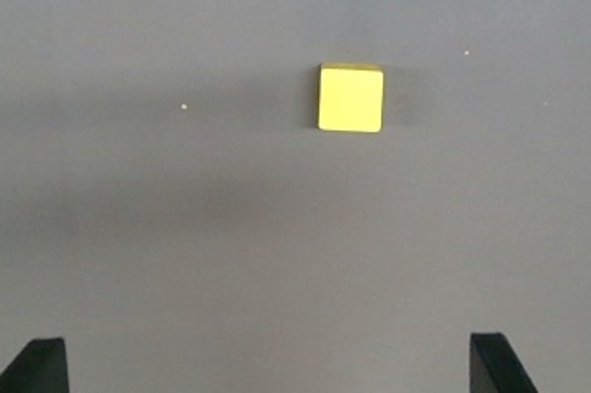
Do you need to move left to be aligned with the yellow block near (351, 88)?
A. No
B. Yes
A
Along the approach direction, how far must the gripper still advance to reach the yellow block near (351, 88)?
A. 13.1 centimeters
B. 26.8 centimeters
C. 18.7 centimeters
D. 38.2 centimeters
D
